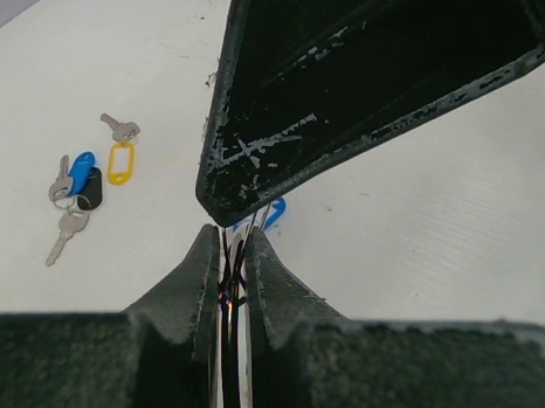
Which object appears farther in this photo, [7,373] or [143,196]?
[143,196]

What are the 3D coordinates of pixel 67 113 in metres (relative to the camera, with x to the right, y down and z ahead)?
(-0.211, -0.092, 0.451)

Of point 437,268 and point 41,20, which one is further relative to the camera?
point 41,20

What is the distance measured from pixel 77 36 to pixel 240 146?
20.62 inches

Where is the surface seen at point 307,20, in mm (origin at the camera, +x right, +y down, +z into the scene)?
(7, -37, 92)

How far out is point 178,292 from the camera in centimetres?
8.9

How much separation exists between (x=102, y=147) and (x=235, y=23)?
1.179 ft

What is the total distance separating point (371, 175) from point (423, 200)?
0.044 m

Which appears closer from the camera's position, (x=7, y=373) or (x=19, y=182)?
(x=7, y=373)

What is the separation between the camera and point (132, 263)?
342 mm

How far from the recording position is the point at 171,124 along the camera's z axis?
427 mm

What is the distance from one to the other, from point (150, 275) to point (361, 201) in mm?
168

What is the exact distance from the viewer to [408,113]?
0.099m

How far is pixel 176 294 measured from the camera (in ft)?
0.291

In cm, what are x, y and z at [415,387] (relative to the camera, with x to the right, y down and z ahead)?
(1.0, 1.2, 3.2)

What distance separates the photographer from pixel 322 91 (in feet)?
0.325

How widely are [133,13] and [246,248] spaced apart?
0.525 meters

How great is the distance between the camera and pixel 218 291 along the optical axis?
0.301ft

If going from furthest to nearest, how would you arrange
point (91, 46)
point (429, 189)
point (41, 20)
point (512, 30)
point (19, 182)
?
point (41, 20)
point (91, 46)
point (19, 182)
point (429, 189)
point (512, 30)

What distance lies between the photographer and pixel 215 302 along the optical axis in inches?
3.39

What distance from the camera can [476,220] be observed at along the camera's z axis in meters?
0.338

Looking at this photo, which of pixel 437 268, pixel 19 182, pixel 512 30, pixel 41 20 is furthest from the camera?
pixel 41 20

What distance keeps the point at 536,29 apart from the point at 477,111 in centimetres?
34.0
